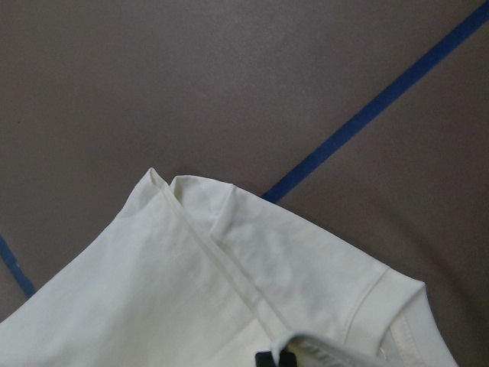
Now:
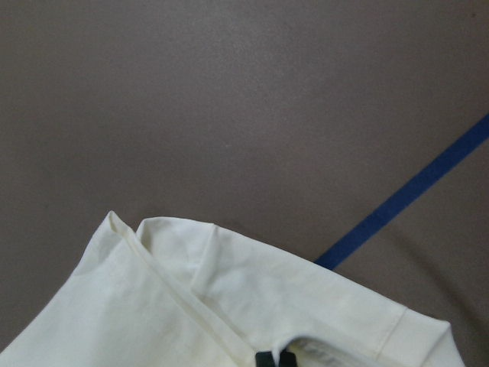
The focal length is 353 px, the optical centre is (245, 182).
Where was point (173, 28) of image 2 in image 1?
[161, 0]
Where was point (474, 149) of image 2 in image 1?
[408, 89]
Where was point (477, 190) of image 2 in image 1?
[410, 124]
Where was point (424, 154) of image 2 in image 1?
[366, 96]
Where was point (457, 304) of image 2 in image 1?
[389, 218]
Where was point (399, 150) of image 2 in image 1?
[346, 93]
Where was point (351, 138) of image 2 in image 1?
[306, 84]
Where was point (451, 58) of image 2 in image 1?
[392, 12]
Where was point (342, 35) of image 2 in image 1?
out of view
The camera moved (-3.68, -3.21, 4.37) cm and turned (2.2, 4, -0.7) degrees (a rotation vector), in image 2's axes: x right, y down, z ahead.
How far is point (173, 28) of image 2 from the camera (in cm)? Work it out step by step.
In image 1: (161, 0)
Lens distortion: small
Corrected for the turn = (161, 0) rotated by (-2.2, -4, 0.7) degrees = (139, 12)
Shift in x = 139 - 173 = -34 px
Pixels from centre = 139 - 245 = -106 px
Depth = (focal length * move right - pixels from centre * move ahead) / shift = (353 * (-3.68) - (-106) * 4.37) / (-34) = (-1299.04 - (-463.22)) / (-34) = -835.82 / (-34) = 24.6 cm
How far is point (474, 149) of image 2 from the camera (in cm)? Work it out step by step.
In image 1: (408, 89)
Lens distortion: small
Corrected for the turn = (408, 89) rotated by (-2.2, -4, 0.7) degrees = (379, 108)
Shift in x = 379 - 474 = -95 px
Pixels from centre = 379 - 245 = 134 px
Depth = (focal length * move right - pixels from centre * move ahead) / shift = (353 * (-3.68) - 134 * 4.37) / (-95) = (-1299.04 - 585.58) / (-95) = -1884.62 / (-95) = 19.8 cm
